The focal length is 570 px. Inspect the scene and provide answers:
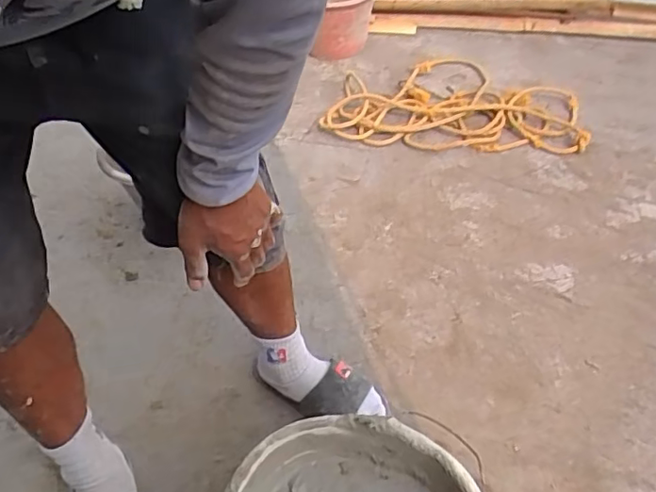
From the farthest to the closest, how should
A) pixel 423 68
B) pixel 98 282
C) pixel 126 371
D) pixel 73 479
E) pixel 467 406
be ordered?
pixel 423 68 > pixel 98 282 > pixel 126 371 > pixel 467 406 > pixel 73 479

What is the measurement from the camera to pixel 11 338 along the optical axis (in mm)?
617

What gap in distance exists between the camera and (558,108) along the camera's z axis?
1.55 metres

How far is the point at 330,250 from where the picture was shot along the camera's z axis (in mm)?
1204

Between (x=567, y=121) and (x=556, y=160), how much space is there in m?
0.16

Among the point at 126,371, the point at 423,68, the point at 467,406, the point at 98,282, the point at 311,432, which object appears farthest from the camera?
the point at 423,68

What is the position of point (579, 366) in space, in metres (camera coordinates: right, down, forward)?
(0.422, 0.202, 0.962)

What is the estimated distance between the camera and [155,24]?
0.55 m

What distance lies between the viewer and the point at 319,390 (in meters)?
0.87

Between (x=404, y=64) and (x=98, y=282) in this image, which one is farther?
(x=404, y=64)

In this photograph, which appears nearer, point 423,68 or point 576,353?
point 576,353

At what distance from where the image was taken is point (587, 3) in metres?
1.86

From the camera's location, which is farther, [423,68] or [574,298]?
[423,68]

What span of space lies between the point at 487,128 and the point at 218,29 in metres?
1.18

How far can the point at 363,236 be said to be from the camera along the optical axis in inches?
48.93

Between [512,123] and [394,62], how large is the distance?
18.69 inches

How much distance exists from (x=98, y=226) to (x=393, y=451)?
34.99 inches

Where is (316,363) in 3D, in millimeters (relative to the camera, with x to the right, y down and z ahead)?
(-19, 186, 906)

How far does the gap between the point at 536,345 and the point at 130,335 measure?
2.440 feet

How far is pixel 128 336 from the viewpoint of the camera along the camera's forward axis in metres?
1.08

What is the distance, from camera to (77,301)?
112.1cm

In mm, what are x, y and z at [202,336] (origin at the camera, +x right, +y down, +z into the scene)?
(-234, 169, 1064)

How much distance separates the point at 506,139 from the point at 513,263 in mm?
451
